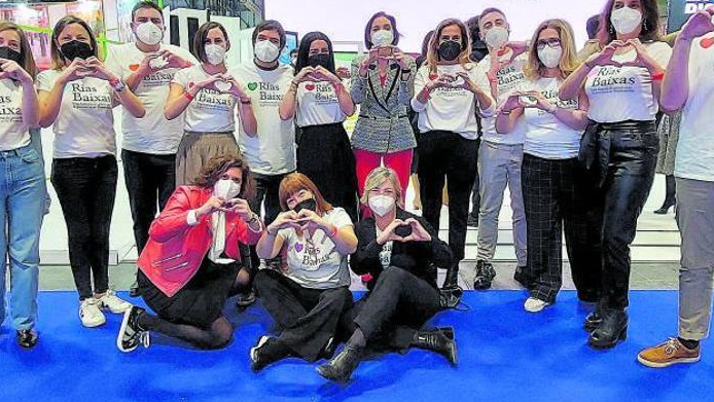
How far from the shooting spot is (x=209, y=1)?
11.9m

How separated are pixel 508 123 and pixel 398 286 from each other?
1.18 m

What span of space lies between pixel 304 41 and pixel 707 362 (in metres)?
2.56

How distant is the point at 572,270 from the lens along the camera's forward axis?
3.32 m

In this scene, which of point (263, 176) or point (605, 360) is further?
point (263, 176)

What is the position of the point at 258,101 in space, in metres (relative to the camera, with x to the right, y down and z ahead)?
(-0.54, -0.55, 3.23)

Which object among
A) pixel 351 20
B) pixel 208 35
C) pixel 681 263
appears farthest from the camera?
pixel 351 20

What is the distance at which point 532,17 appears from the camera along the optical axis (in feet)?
15.4

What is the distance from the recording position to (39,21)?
37.3ft

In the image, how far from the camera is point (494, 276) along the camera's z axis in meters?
3.71

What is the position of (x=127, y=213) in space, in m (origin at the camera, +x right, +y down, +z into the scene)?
(-2.21, 0.12, 5.79)

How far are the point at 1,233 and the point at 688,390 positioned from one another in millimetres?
3117

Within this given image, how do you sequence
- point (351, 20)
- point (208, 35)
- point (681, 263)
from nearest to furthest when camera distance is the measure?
point (681, 263)
point (208, 35)
point (351, 20)

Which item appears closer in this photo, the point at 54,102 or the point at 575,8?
the point at 54,102

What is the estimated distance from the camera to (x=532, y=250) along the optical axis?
131 inches

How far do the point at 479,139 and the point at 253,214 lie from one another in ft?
4.72

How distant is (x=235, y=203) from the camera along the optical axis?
8.97 ft

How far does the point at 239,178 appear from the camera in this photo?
9.44ft

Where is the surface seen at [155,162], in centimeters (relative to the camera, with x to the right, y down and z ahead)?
(-108, -21, 323)

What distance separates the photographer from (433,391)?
2.45 meters

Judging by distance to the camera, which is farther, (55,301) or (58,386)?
(55,301)

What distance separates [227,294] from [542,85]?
1.98 metres

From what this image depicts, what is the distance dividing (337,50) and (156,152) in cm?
215
